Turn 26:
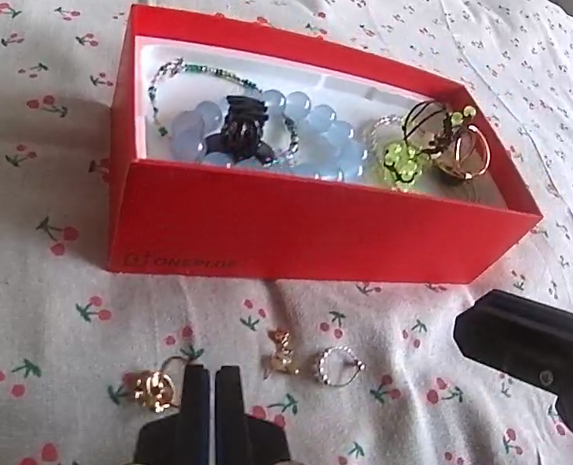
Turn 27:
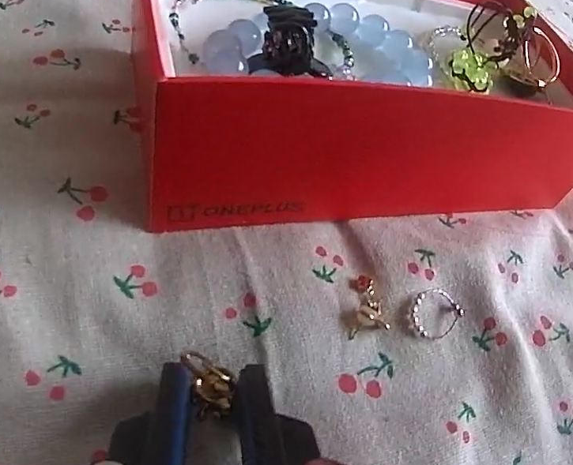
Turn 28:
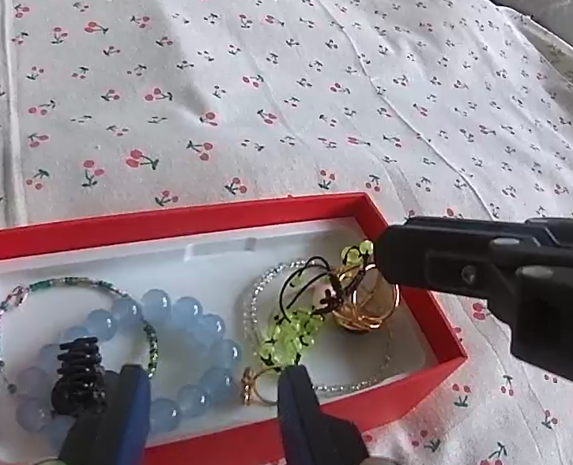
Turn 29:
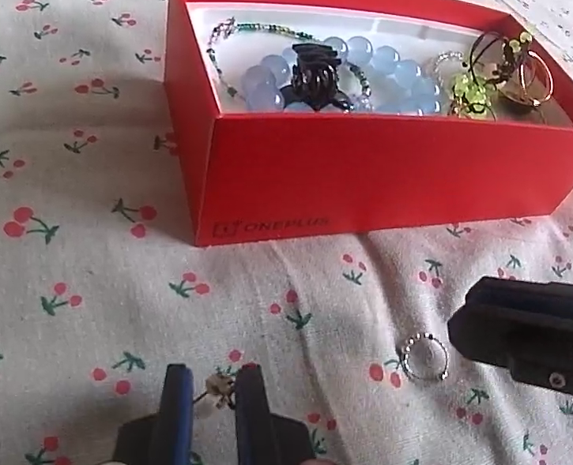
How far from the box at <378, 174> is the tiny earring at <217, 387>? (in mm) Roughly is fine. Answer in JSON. {"estimate_mm": 82}
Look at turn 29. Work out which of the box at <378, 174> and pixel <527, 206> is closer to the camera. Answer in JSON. {"estimate": "box at <378, 174>"}
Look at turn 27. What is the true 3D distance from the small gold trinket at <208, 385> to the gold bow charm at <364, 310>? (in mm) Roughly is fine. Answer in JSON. {"estimate_mm": 53}
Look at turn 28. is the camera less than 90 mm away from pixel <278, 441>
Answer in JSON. {"estimate": false}
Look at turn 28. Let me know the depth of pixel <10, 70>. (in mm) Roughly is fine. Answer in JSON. {"estimate_mm": 287}
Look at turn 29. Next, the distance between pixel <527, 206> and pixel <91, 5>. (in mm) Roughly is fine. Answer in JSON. {"estimate_mm": 236}
